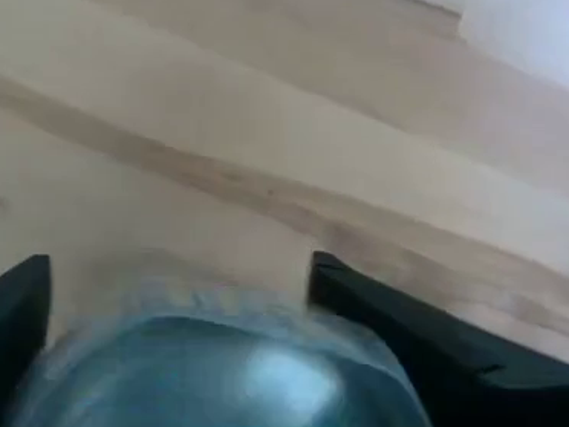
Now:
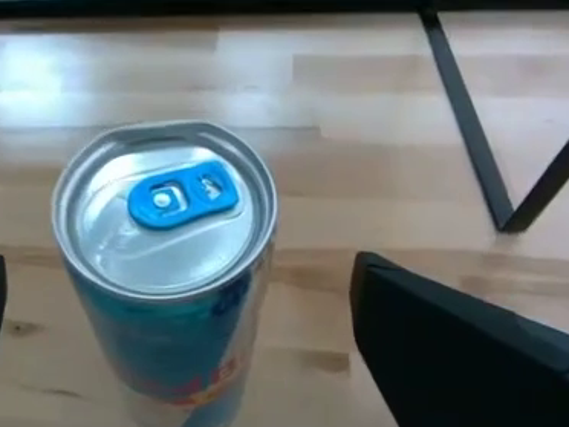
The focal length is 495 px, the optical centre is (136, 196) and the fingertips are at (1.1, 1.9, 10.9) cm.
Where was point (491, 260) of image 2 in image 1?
[566, 289]
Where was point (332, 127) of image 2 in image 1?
[478, 23]
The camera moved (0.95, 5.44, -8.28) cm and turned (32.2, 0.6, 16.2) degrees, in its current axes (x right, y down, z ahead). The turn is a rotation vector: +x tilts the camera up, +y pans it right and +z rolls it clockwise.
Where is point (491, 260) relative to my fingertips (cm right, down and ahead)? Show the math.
Match in image 1: (566, 289)
Lens distortion: small
Without the rotation = (566, 289) rotated by (-32.2, -0.6, -16.2) degrees = (708, 467)
Shift in x = 708 - 491 = 217 px
Pixels from centre = 708 - 136 = 572 px
Depth = (focal length * move right - pixels from centre * move ahead) / shift = (495 * 0.95 - 572 * (-8.28)) / 217 = (470.25 - (-4736.16)) / 217 = 5206.41 / 217 = 24.0 cm
Right of the camera: about 17.4 cm
Down from the camera: about 3.1 cm
From the fingertips = (right, down, depth) - fingertips = (17.4, 3.1, 24.0) - (1.1, 1.9, 10.9) = (16.3, 1.2, 13.1) cm
Is that point where the fingertips would close? no
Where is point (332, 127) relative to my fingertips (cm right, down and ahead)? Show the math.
Match in image 1: (478, 23)
Lens distortion: small
Without the rotation = (478, 23) rotated by (-32.2, -0.6, -16.2) degrees = (426, 225)
Shift in y = 225 - 127 = 98 px
Pixels from centre = 225 - 196 = 29 px
Depth = (focal length * move down - pixels from centre * move ahead) / shift = (495 * 5.44 - 29 * (-8.28)) / 98 = (2692.8 - (-240.12)) / 98 = 2932.92 / 98 = 29.9 cm
Right of the camera = (x - centre x) * depth / focal length = (332 - 136) * 29.9 / 495 = 11.8 cm
Down from the camera = (y - centre y) * depth / focal length = (127 - 196) * 29.9 / 495 = -4.2 cm
From the fingertips = (right, down, depth) - fingertips = (11.8, -4.2, 29.9) - (1.1, 1.9, 10.9) = (10.7, -6.1, 19.0) cm
Is that point where the fingertips would close? no
